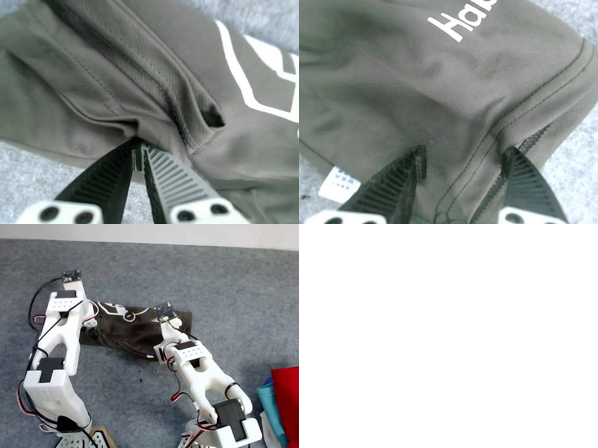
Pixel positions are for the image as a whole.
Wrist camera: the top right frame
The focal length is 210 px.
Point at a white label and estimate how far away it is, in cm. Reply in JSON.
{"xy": [338, 181], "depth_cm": 13.6}
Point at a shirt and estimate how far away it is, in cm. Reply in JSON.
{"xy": [415, 84], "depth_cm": 13.2}
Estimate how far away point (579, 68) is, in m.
0.14
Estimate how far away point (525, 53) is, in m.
0.14
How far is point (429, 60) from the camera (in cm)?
13.4
